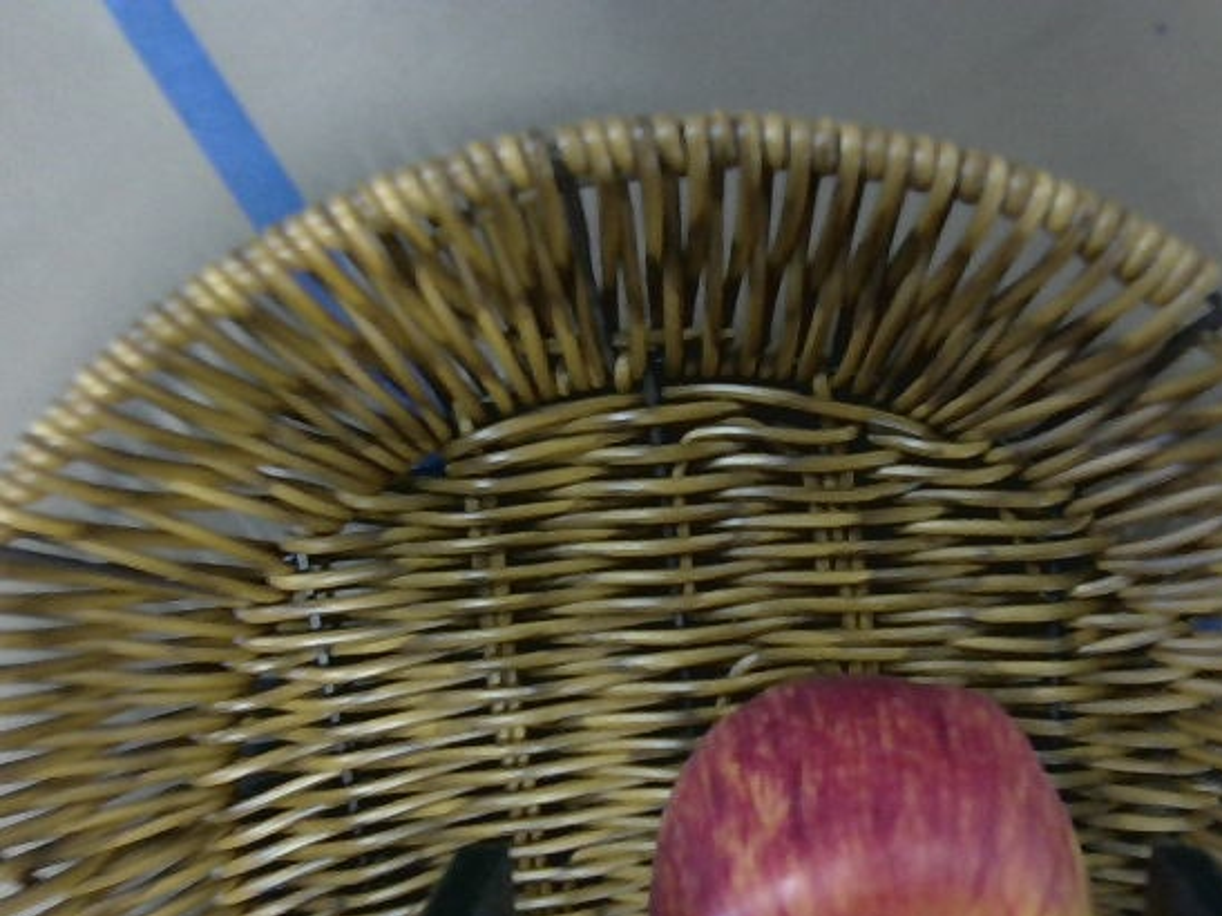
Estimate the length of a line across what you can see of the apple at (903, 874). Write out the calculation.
True size ≈ 5.0 cm
Edge pixels: (655, 874), (1086, 874)
Size in pixels = 1086 − 655 = 431 px
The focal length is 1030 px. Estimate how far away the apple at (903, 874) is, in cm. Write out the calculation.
Distance = focal length × true size ÷ size in pixels = 1030 × 5.0 ÷ 431 = 11.9 cm
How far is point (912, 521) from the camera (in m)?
0.168
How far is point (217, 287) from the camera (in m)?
0.138
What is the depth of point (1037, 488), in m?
0.169
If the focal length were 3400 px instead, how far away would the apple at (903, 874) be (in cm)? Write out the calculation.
Distance = focal length × true size ÷ size in pixels = 3400 × 5.0 ÷ 431 = 39.4 cm
